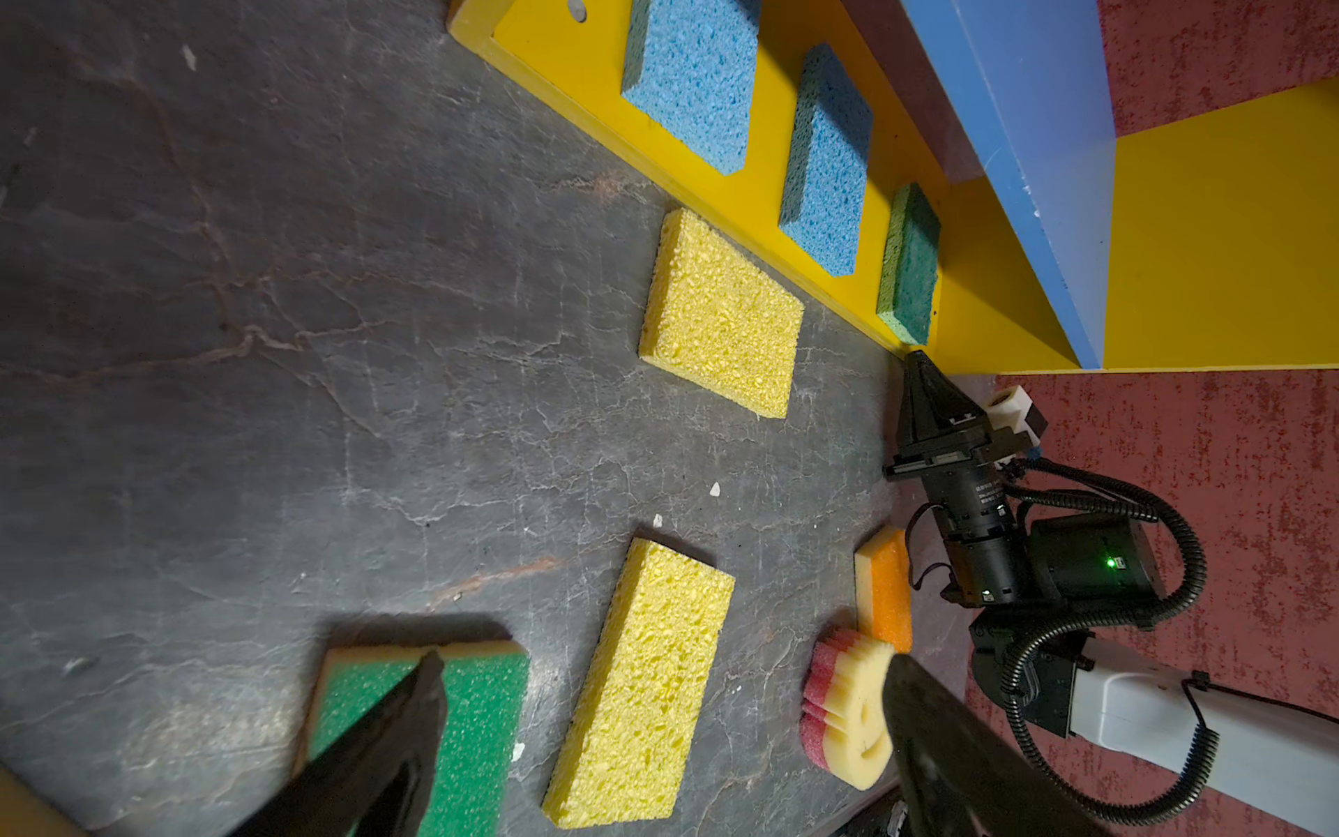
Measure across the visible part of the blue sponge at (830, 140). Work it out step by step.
Actual size ≈ 12.6 cm
Edge pixels: (815, 260), (840, 64)
Size in pixels = √((840 − 815)² + (260 − 64)²) = 198 px
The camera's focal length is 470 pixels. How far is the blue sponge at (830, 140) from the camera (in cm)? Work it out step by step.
Depth = focal length × actual size ÷ size in pixels = 470 × 12.6 ÷ 198 = 29.9 cm
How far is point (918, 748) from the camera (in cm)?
8.2
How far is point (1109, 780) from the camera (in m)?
0.59
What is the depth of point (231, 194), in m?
0.14
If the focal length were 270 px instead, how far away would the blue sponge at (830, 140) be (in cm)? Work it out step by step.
Depth = focal length × actual size ÷ size in pixels = 270 × 12.6 ÷ 198 = 17.2 cm
